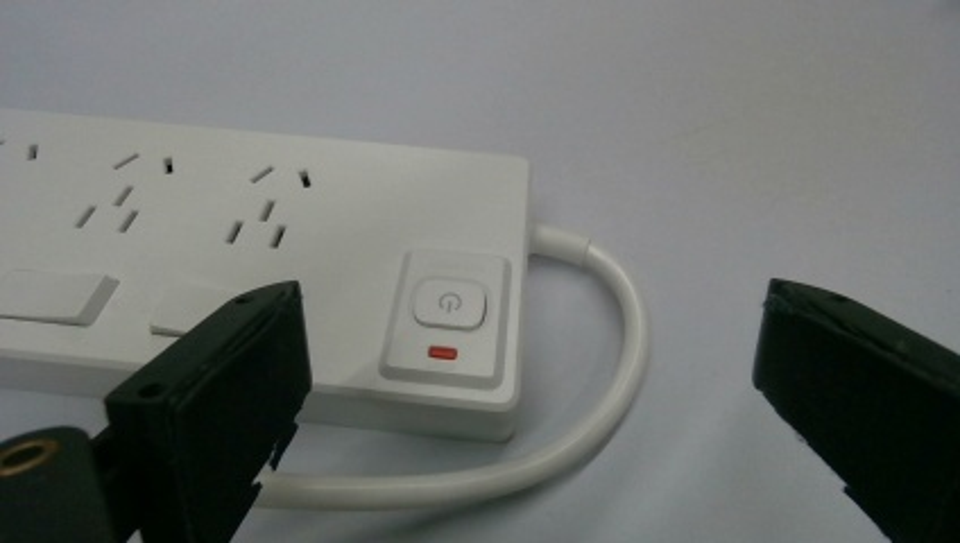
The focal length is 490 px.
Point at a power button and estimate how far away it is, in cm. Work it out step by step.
Location: (449, 299)
Endpoints: (415, 300), (485, 307)
Size in pixels = sqrt((485 - 415)^2 + (307 - 300)^2) = 70 px
Physical size ≈ 1.8 cm
Depth = focal length * physical size / size in pixels = 490 * 1.8 / 70 = 12.6 cm
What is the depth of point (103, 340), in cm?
11.9
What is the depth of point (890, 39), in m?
0.26
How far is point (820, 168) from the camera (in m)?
0.20
